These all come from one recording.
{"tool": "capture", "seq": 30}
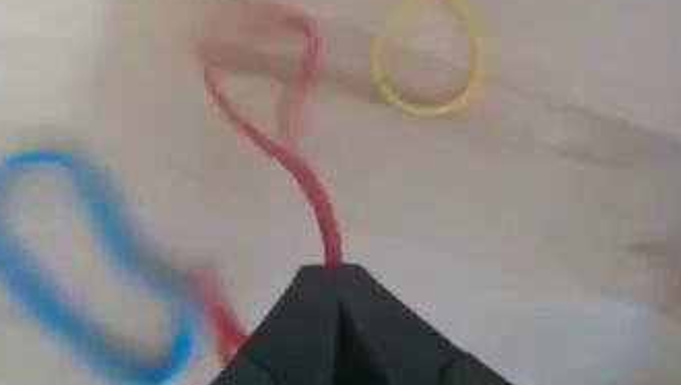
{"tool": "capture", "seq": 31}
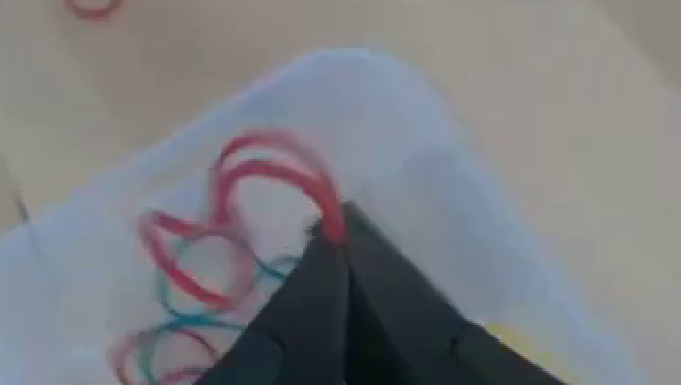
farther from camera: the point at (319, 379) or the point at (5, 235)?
The point at (5, 235) is more distant.
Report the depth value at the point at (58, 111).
I'd estimate 261 millimetres.
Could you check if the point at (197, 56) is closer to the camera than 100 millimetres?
no
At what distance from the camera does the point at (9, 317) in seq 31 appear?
The depth is 241 millimetres.
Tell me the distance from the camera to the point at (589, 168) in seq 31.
265 millimetres or so.
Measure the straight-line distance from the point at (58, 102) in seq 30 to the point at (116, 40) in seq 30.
Somewhere around 22 millimetres.
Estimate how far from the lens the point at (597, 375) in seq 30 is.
The camera is 211 millimetres from the point at (597, 375) in seq 30.
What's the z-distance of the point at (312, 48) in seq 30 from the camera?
It's about 168 millimetres away.
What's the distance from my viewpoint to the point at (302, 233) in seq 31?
Looks like 253 millimetres.
